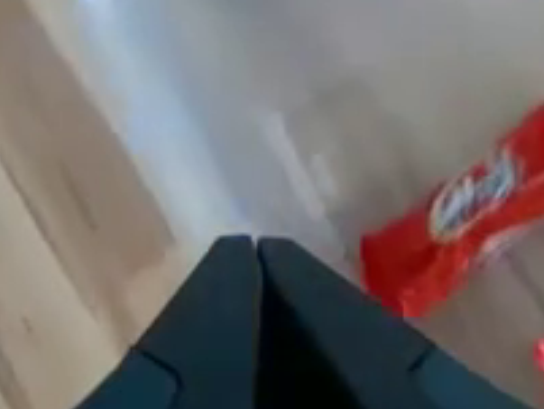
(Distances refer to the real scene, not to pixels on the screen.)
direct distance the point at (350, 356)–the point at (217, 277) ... 21 mm
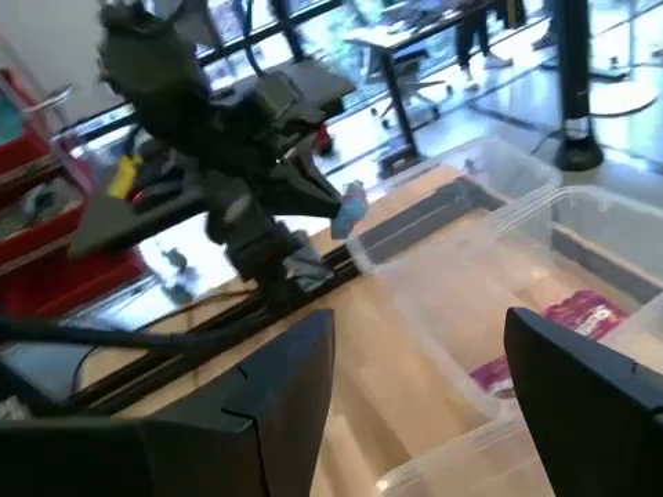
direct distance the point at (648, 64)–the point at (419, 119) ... 1562 mm
